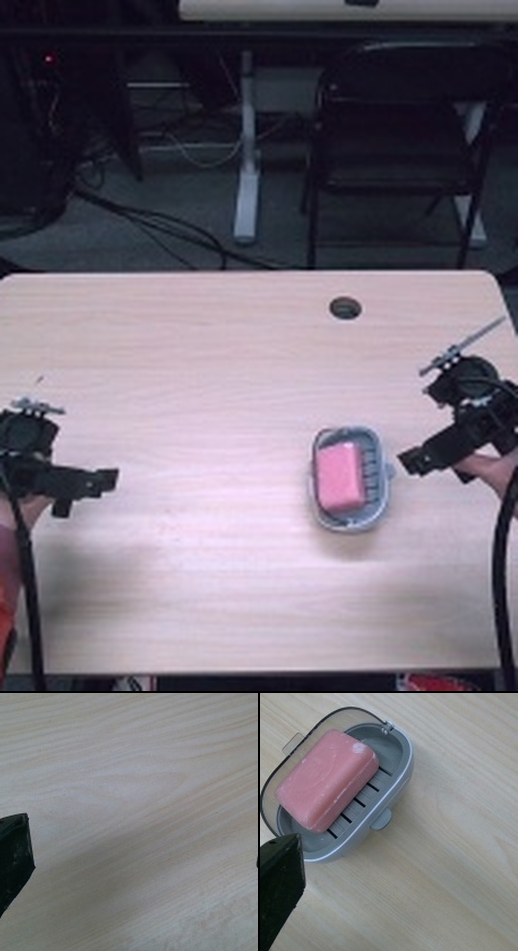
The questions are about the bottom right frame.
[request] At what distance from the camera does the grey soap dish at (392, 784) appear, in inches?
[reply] 7.3
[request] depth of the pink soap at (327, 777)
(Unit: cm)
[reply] 17.7
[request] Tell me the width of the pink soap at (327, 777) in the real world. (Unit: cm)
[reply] 4.9
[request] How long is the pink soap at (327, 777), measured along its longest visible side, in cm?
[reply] 7.4
